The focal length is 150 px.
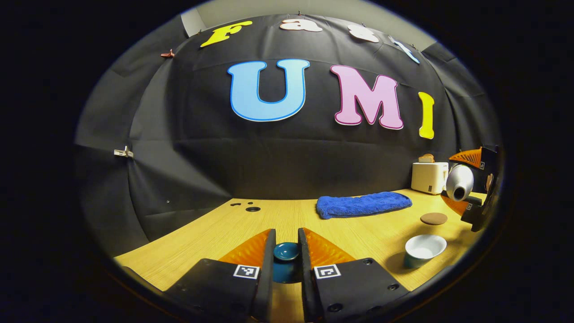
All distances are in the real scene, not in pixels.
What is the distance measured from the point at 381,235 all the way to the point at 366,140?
0.455 metres

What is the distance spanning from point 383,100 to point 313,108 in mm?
348

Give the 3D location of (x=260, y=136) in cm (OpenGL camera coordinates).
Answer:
(-11.5, 12.6, -54.6)

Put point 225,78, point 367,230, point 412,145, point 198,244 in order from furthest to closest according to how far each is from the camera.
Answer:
point 412,145 > point 225,78 > point 367,230 > point 198,244

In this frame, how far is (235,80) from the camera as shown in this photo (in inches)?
18.31

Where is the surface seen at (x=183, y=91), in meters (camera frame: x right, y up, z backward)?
(-0.500, 0.393, -0.456)

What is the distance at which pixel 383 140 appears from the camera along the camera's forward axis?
22.24 inches

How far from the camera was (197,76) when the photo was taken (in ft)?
1.467

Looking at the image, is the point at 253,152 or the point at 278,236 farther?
the point at 253,152

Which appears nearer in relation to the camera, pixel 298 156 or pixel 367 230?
pixel 367 230

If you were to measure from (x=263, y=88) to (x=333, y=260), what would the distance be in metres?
0.595

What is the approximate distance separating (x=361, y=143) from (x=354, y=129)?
0.075 meters

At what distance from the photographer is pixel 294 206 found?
573mm

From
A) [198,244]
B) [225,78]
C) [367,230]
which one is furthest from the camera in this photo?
[225,78]

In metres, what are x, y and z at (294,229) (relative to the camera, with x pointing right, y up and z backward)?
(0.012, -0.196, -0.354)

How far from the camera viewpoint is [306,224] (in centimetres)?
38.8

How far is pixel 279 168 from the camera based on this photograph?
59.2 centimetres

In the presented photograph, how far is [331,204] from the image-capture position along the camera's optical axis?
0.494m

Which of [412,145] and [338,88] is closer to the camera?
[338,88]

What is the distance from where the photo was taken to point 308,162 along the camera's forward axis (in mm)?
587

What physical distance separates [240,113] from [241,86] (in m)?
0.133

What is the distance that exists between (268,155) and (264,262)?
514mm

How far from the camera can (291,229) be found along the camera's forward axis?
354 mm
